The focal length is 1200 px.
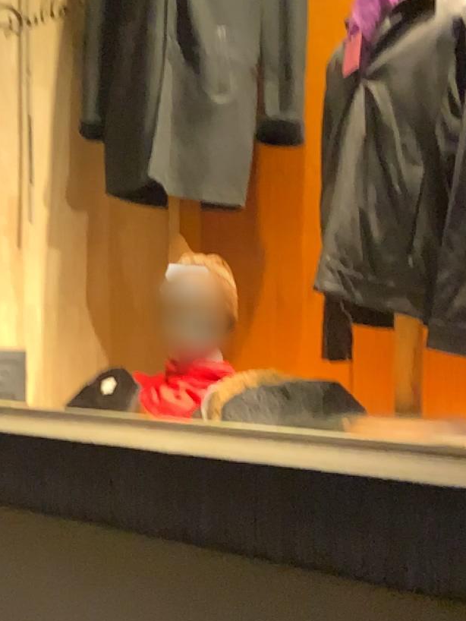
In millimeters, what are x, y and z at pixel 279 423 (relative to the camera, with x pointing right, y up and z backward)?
(91, -222, -2388)

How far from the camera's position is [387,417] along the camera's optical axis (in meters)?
2.86

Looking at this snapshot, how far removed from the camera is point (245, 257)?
11.3 ft

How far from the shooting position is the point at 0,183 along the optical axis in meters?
3.21

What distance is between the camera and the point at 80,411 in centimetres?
282

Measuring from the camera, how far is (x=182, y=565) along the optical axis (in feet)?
7.56

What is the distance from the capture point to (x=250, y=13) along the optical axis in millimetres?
3176

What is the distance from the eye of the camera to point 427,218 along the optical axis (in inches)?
97.1

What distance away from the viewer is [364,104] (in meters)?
2.49

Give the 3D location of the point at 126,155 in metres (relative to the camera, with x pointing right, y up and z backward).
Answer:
(-0.28, 0.40, -3.11)

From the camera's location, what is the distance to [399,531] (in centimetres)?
193
